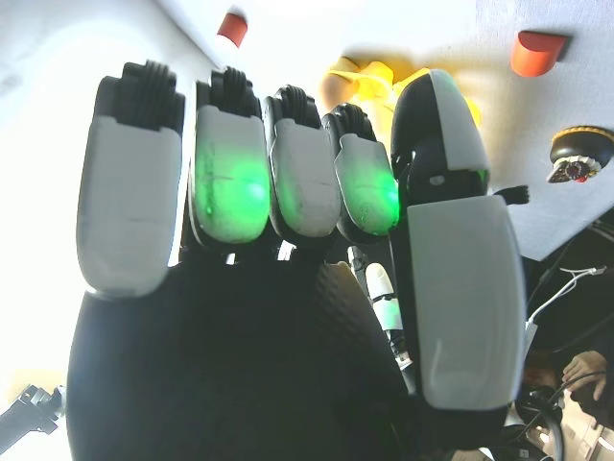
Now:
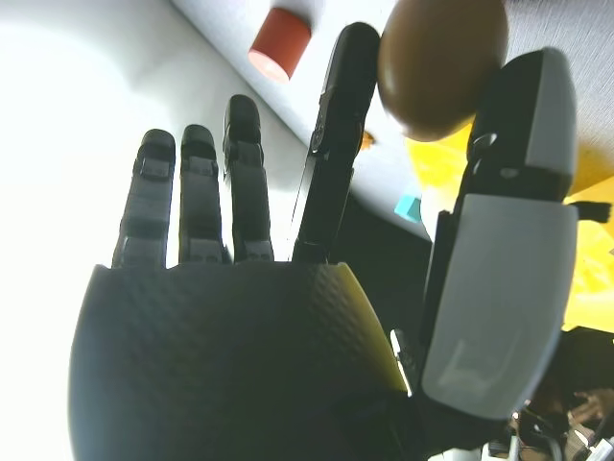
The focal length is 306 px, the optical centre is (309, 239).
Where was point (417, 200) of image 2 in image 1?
hidden
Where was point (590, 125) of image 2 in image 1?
[377, 46]
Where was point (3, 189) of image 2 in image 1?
[79, 134]
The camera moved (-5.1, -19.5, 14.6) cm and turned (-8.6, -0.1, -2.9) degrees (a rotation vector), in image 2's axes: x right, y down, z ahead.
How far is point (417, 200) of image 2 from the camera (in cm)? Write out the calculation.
Same point in image 1: hidden, so can't triangulate
Estimated depth ≈ 44.3 cm
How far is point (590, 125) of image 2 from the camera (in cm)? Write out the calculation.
Same point in image 1: (377, 46)
Lens distortion: too large to triangulate
Estimated depth ≈ 14.1 cm
